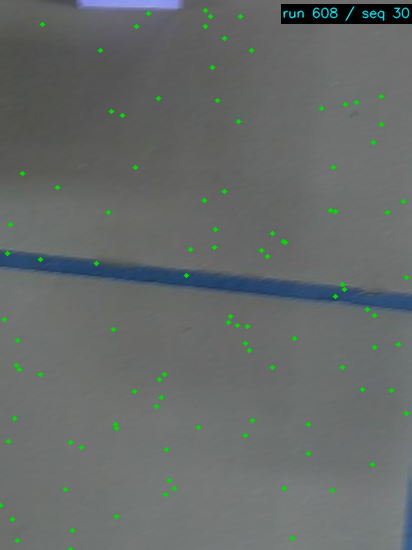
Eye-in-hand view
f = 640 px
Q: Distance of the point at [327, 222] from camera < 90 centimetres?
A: yep
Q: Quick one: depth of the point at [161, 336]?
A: 38.0 centimetres
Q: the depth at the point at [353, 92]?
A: 38.0 centimetres
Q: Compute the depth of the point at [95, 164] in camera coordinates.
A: 38.0 centimetres
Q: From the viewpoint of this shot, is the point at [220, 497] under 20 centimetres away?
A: nope
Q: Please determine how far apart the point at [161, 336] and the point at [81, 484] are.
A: 9.9 centimetres
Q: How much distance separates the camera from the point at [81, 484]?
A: 38.0 centimetres
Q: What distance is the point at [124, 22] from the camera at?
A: 38.1 centimetres
